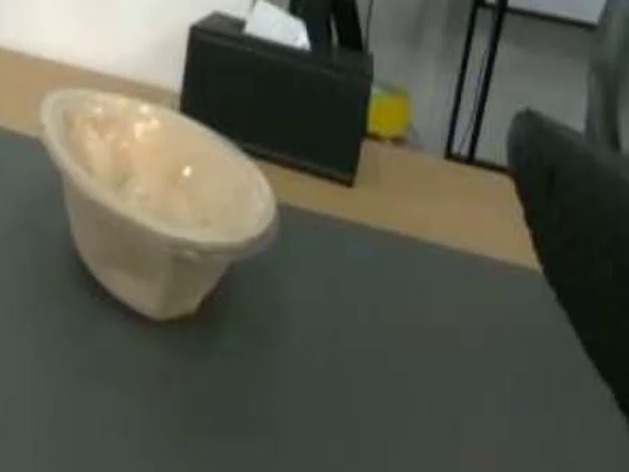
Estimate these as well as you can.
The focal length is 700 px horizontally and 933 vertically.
If I'm looking through this camera, how far away is pixel (22, 297)?
(A) 42.7 cm (B) 10.9 cm (C) 21.6 cm (D) 5.5 cm
A
Give me the range from the camera to pixel (445, 313).
(A) 119.4 cm (B) 56.8 cm
B
Can you tell me which is farther away, pixel (351, 374) or pixel (626, 394)?
(A) pixel (351, 374) (B) pixel (626, 394)
A
Need to know if pixel (34, 163) is further from the camera than pixel (431, 64).
(A) No (B) Yes
A
How far does pixel (586, 404) lie from the point of view of this shot?
(A) 51.8 cm (B) 23.7 cm (C) 112.8 cm (D) 246.0 cm
A
Distance of pixel (431, 64) relative to pixel (626, 394)?
(A) 309.5 cm (B) 167.6 cm
A
Estimate the real-world distance between pixel (445, 313) and pixel (22, 297).
(A) 53.1 cm (B) 31.8 cm
B
What is the true 3D distance from pixel (586, 404) to pixel (351, 374)?
(A) 16.6 cm (B) 8.7 cm (C) 4.6 cm (D) 2.4 cm
A
